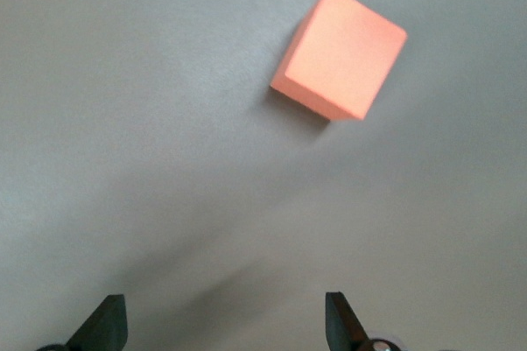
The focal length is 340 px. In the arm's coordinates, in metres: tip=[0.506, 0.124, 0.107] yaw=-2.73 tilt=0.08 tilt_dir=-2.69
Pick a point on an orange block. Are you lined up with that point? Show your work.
Orange block: pixel (343, 52)
Going straight down, the gripper lands at: (222, 232)
Offset right in the image ≈ 0.077 m
Offset up in the image ≈ 0.129 m
Image right, in the arm's axes = (cos(yaw), sin(yaw)) = (cos(-2.73), sin(-2.73)) = (-0.916, -0.400)
Image up, in the arm's axes = (-sin(yaw), cos(yaw)) = (0.400, -0.916)
Move = offset right × image right + offset up × image up = 0.077 × (-0.916, -0.400) + 0.129 × (0.400, -0.916) = (-0.019, -0.149) m
Goal = tip + move = (0.506, 0.124) + (-0.019, -0.149) = (0.487, -0.025) m
Length of the move = √((-0.019)² + (-0.149)²) = 0.150 m
Lined up (within 0.02 m)? 0.150 ≥ 0.02, so no
